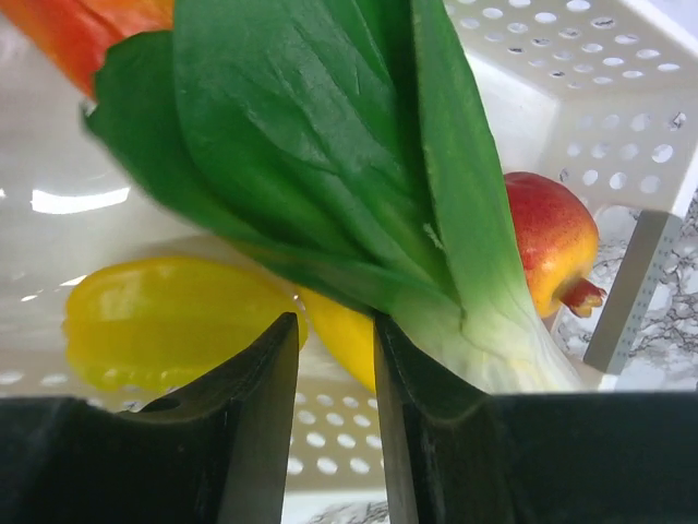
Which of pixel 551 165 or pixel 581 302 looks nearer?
pixel 581 302

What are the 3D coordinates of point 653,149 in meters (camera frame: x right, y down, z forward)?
(0.145, -0.055, 0.203)

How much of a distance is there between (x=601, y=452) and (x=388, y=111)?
10.6 cm

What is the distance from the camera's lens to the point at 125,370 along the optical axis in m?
0.156

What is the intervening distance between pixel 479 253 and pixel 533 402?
0.105 m

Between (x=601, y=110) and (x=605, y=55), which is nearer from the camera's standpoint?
(x=605, y=55)

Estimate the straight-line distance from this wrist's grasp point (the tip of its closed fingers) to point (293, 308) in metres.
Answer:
0.044

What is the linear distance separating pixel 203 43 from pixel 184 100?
1.5cm

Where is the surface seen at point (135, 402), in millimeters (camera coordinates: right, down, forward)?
(-80, 51, 157)

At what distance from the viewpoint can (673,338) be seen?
1.191 feet

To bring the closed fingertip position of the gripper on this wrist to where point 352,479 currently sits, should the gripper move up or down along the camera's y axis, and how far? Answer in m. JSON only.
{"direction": "down", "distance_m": 0.072}

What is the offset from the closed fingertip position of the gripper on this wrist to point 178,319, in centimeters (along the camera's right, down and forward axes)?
(-5.8, 0.1, 0.9)

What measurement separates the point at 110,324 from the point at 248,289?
0.050 m

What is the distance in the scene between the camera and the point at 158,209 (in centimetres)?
19.0

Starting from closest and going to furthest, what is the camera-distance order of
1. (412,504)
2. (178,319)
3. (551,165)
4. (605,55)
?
1. (412,504)
2. (178,319)
3. (605,55)
4. (551,165)

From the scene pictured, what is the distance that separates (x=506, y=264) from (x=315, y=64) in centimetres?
8.6

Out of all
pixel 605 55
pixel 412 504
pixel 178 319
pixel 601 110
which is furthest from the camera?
pixel 601 110

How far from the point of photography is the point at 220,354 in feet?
0.543

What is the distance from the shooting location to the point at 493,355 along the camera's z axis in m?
0.153

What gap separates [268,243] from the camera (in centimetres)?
13.1

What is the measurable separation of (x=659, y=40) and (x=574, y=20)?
3.5 cm

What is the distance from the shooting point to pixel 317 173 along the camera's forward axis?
12.0cm

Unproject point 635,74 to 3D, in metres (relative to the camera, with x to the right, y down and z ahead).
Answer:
(0.132, -0.088, 0.197)

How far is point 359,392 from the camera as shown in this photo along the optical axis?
0.789ft

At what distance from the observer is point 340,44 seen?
11.3cm

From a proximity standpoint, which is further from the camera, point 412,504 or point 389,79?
point 389,79

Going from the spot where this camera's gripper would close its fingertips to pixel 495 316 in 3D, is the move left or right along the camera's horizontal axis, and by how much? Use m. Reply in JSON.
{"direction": "right", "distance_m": 0.055}
